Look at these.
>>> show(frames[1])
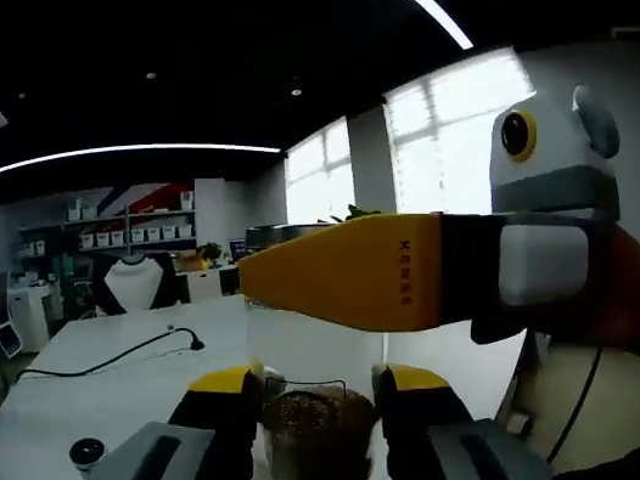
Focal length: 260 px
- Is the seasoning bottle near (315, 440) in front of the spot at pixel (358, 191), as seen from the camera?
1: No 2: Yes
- 2
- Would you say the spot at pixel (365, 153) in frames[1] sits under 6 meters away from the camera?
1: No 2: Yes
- 2
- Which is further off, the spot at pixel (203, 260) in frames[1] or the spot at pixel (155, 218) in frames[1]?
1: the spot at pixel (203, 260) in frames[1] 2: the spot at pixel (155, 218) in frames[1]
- 2
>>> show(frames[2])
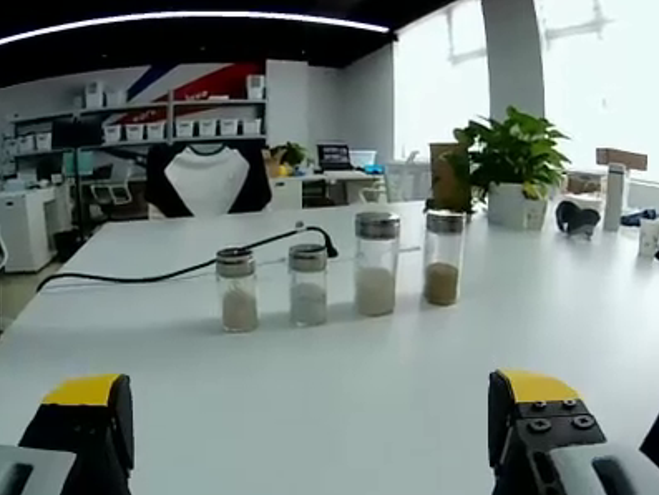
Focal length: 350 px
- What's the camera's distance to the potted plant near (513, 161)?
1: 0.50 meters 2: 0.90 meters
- 2
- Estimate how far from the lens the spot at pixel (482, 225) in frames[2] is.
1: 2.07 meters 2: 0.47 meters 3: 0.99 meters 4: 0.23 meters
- 3
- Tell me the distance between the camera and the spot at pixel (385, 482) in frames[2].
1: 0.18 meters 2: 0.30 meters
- 1
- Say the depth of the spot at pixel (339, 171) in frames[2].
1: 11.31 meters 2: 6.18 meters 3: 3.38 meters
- 3
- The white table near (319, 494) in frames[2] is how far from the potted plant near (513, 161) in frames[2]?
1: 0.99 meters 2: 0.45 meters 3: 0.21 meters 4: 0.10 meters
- 1
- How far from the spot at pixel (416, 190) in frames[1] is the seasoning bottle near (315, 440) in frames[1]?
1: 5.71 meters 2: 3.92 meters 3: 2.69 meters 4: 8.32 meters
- 3
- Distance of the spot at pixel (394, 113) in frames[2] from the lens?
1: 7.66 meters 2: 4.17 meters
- 2
